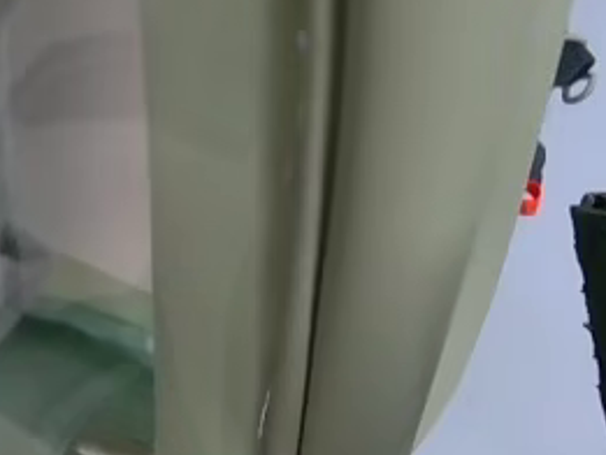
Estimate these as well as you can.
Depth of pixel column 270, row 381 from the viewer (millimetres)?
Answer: 95 mm.
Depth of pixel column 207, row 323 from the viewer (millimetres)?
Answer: 95 mm.
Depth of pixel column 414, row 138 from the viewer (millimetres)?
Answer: 81 mm.
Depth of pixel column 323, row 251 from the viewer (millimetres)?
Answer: 88 mm.
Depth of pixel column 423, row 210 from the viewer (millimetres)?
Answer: 86 mm.
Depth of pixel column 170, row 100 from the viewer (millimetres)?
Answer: 84 mm.
